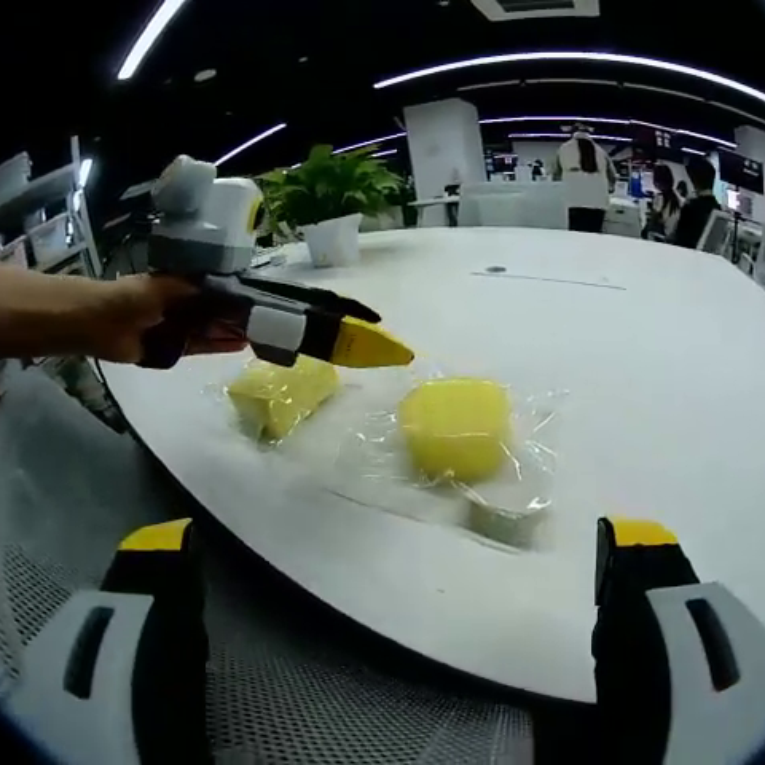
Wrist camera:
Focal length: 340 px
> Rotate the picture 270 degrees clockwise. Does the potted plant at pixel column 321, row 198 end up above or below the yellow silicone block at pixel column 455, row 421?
Below.
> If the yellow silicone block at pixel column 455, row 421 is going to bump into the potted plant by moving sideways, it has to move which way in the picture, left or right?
Left.
